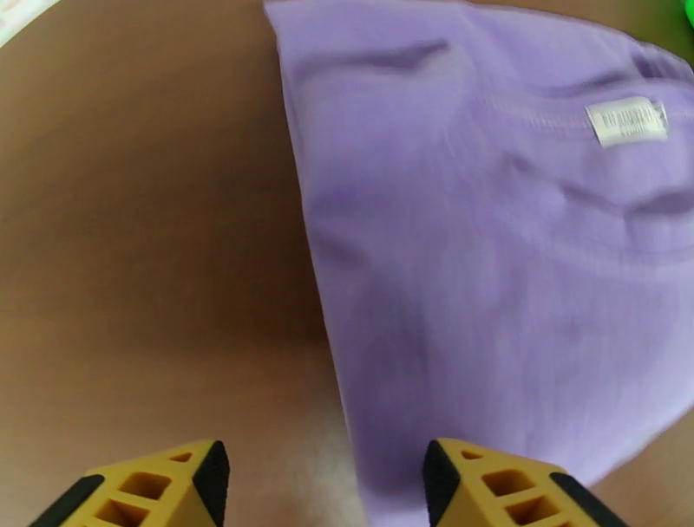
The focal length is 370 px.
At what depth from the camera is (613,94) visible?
0.113m

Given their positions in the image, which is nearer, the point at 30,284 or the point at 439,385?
the point at 439,385

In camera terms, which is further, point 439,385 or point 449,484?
point 439,385

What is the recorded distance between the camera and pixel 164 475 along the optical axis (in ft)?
0.212

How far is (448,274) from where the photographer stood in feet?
0.359

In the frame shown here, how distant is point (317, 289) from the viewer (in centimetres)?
13.0

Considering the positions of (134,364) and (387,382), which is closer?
(387,382)

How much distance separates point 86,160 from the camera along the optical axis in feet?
0.422

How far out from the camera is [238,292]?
0.130 m

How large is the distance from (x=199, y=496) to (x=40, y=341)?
0.133m

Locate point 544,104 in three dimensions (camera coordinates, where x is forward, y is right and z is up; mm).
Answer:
(118, 87, 70)

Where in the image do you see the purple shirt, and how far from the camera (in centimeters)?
[485, 259], 10.9 centimeters

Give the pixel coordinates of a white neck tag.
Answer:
(627, 121)

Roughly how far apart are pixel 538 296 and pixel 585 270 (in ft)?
0.077

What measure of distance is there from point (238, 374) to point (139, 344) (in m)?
0.044

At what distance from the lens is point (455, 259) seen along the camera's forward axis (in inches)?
4.31

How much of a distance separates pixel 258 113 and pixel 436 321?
3.87 inches

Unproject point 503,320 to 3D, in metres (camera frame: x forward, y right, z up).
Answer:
(0.108, 0.055, -0.015)

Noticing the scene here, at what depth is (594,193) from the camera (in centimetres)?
10.7
